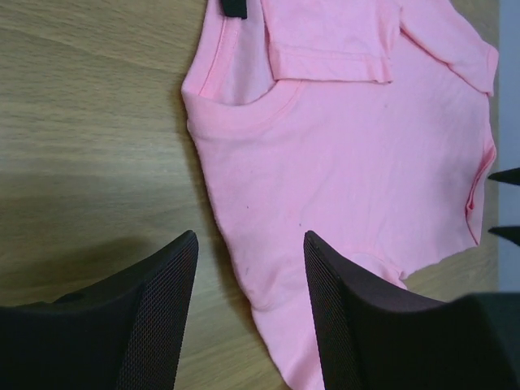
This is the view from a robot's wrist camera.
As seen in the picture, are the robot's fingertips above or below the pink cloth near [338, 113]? Below.
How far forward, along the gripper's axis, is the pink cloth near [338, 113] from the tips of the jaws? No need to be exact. 15 centimeters.
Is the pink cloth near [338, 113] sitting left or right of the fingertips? Right.
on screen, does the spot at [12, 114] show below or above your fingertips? Above.
